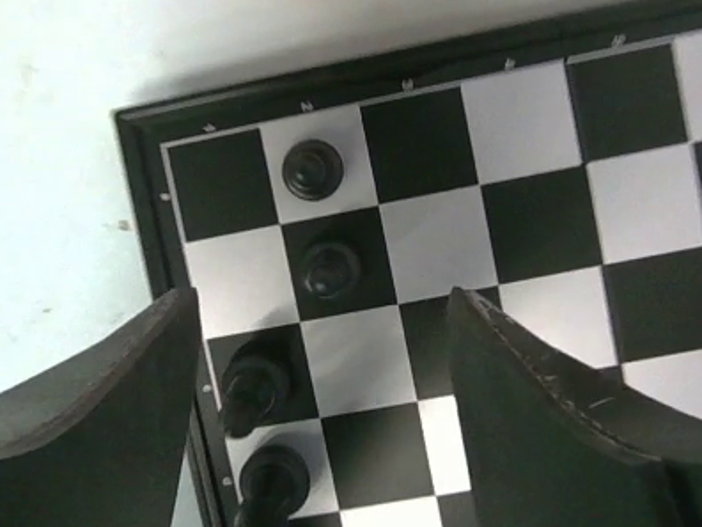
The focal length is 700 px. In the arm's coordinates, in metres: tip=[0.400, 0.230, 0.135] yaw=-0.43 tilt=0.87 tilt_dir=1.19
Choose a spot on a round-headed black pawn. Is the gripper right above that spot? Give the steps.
Round-headed black pawn: at (312, 162)
Going straight down, the gripper lands at: (338, 267)
Error right in the image ≈ -0.008 m
Error up in the image ≈ 0.036 m
Image right, in the arm's axes = (cos(yaw), sin(yaw)) = (cos(-0.43), sin(-0.43)) = (0.909, -0.417)
Image up, in the arm's axes = (-sin(yaw), cos(yaw)) = (0.417, 0.909)
Move = error right * image right + error up * image up = -0.008 * (0.909, -0.417) + 0.036 * (0.417, 0.909) = (0.008, 0.036) m
Target = tip + move = (0.400, 0.230) + (0.008, 0.036) = (0.408, 0.266) m
Length of the move = sqrt(0.008^2 + 0.036^2) = 0.037 m
Lined up (within 0.02 m)? 0.037 >= 0.02, so no
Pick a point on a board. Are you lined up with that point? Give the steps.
Board: at (651, 176)
Going straight down, the gripper lands at: (338, 267)
Error right in the image ≈ 0.107 m
Error up in the image ≈ 0.030 m
Image right, in the arm's axes = (cos(yaw), sin(yaw)) = (cos(-0.43), sin(-0.43)) = (0.909, -0.417)
Image up, in the arm's axes = (-sin(yaw), cos(yaw)) = (0.417, 0.909)
Move = error right * image right + error up * image up = 0.107 * (0.909, -0.417) + 0.030 * (0.417, 0.909) = (0.110, -0.017) m
Target = tip + move = (0.400, 0.230) + (0.110, -0.017) = (0.510, 0.213) m
Length of the move = sqrt(0.110^2 + (-0.017)^2) = 0.111 m
Lined up (within 0.02 m)? 0.111 >= 0.02, so no
